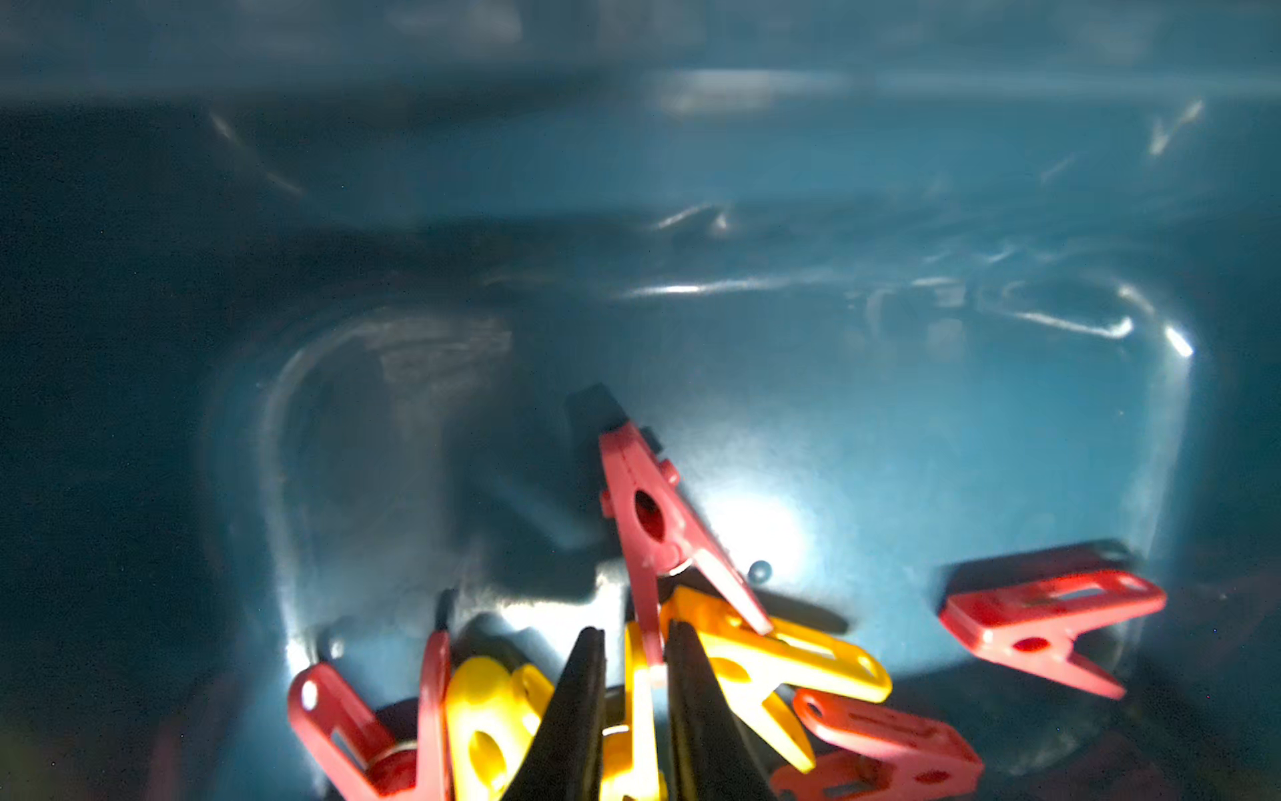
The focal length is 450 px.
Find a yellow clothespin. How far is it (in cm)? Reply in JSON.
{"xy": [802, 657], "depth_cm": 10.3}
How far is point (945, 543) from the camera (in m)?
0.12
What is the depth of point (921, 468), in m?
0.11
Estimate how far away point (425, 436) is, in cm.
9.1
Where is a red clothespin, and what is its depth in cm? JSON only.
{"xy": [1021, 624], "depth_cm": 10.9}
